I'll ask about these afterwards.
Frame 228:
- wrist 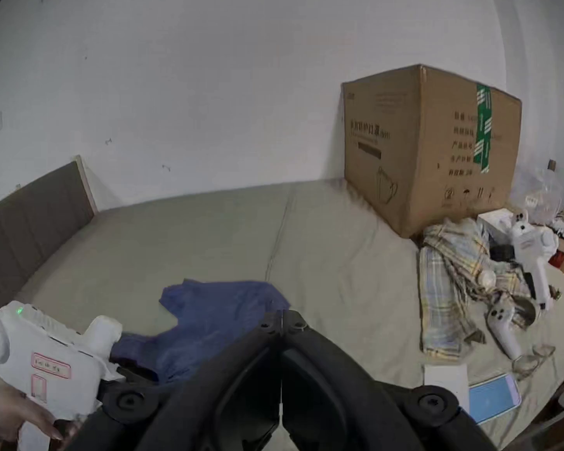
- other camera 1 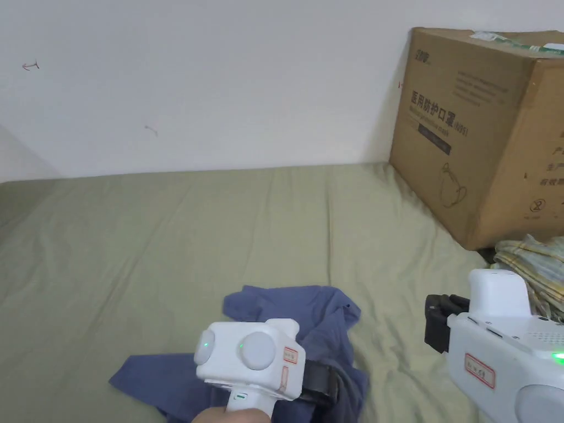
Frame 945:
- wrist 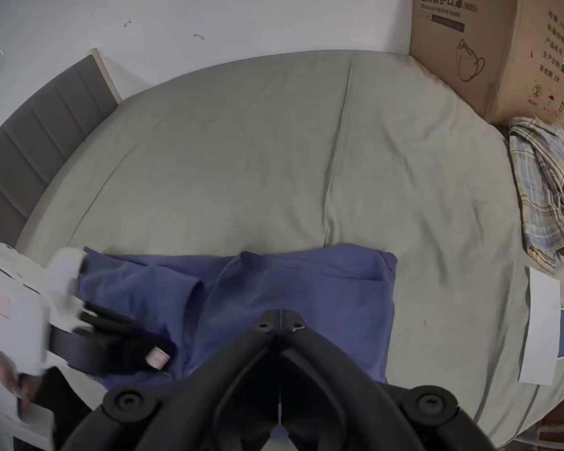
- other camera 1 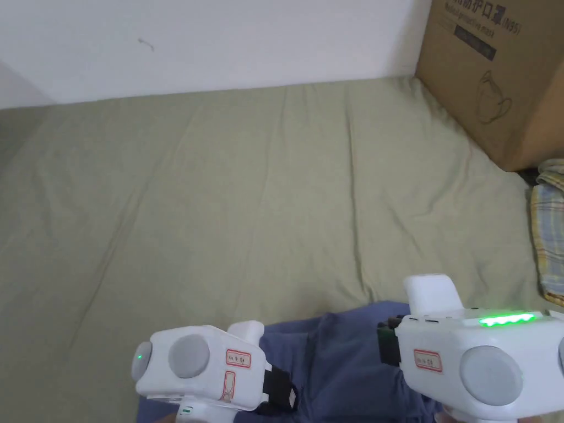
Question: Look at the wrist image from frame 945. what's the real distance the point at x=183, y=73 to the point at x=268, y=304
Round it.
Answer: 113 cm

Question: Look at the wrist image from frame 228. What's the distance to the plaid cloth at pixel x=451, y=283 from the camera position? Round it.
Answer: 39 cm

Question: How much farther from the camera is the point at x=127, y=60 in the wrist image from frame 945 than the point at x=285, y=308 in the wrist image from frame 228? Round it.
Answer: 30 cm

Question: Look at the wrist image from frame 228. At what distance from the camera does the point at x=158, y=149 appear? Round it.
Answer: 97 cm

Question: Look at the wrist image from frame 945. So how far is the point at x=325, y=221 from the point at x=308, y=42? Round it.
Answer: 89 cm

